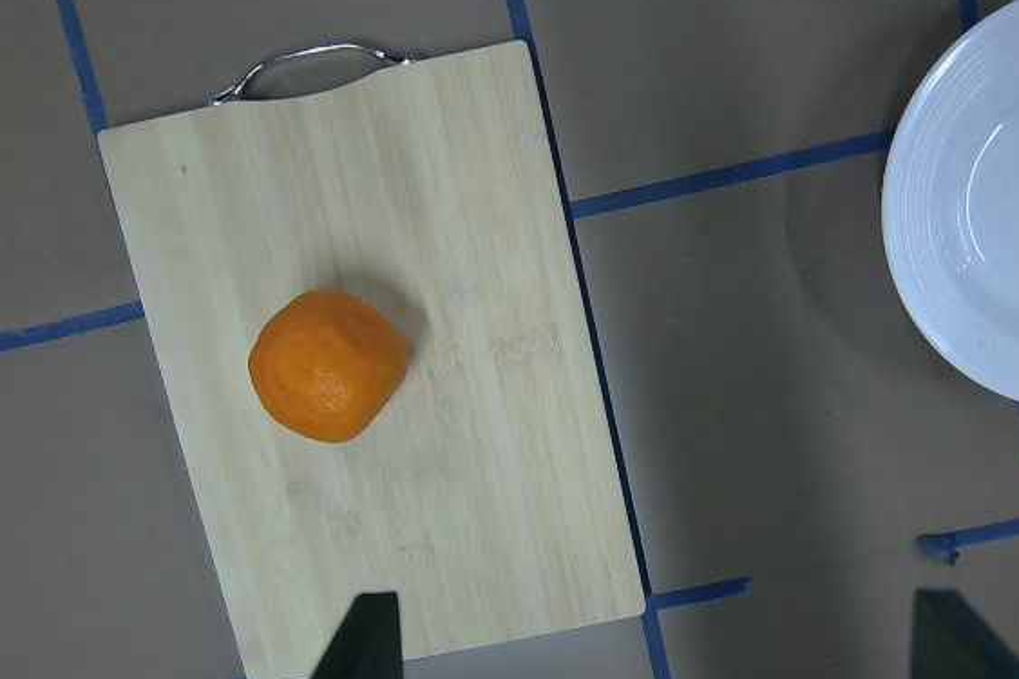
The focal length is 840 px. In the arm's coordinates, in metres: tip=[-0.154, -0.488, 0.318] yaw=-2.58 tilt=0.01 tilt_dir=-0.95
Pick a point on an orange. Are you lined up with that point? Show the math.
Orange: at (328, 357)
Where the gripper would land: (610, 355)
Gap right in the picture: about -0.141 m
Gap up in the picture: about 0.012 m
Picture right, in the arm's axes = (cos(yaw), sin(yaw)) = (cos(-2.58), sin(-2.58)) = (-0.846, -0.533)
Picture up, in the arm's axes = (-sin(yaw), cos(yaw)) = (0.533, -0.846)
Move = gap right * picture right + gap up * picture up = -0.141 * (-0.846, -0.533) + 0.012 * (0.533, -0.846) = (0.126, 0.065) m
New position = tip + move = (-0.154, -0.488) + (0.126, 0.065) = (-0.028, -0.423) m
Length of the move = sqrt(0.126^2 + 0.065^2) = 0.142 m
Lined up (within 0.02 m)? 0.142 >= 0.02, so no
